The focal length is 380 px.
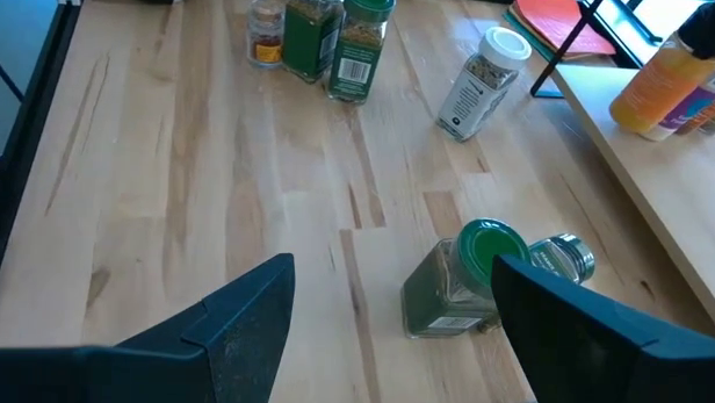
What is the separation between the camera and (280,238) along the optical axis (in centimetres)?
30.1

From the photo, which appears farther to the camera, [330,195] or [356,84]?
[356,84]

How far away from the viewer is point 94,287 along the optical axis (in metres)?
0.25

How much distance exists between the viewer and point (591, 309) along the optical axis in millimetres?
70

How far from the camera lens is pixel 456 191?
1.211 ft

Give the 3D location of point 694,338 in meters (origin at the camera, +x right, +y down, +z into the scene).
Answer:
(0.054, 0.022, 0.060)

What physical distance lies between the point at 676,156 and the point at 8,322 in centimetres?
60.3

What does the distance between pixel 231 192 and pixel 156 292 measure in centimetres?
9.6

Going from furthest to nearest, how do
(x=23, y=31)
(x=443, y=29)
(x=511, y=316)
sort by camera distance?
(x=443, y=29) → (x=23, y=31) → (x=511, y=316)

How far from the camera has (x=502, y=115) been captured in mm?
452

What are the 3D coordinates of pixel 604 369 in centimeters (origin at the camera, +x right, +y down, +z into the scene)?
(4.2, 2.9, 6.3)

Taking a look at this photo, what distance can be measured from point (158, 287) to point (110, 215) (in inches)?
2.80

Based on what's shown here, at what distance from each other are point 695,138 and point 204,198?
0.54 m

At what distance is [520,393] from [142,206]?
0.32m

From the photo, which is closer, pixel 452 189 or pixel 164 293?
pixel 164 293

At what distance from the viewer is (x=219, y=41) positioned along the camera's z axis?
1.362ft

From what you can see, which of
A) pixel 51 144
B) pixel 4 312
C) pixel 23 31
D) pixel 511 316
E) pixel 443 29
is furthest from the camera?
pixel 443 29

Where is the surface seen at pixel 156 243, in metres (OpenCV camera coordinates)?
(-0.149, 0.031, 0.277)

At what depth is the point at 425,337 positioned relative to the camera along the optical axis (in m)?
0.28

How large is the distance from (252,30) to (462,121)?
23.2 cm

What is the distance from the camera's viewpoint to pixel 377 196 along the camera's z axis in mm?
345

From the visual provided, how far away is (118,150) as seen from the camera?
313 mm
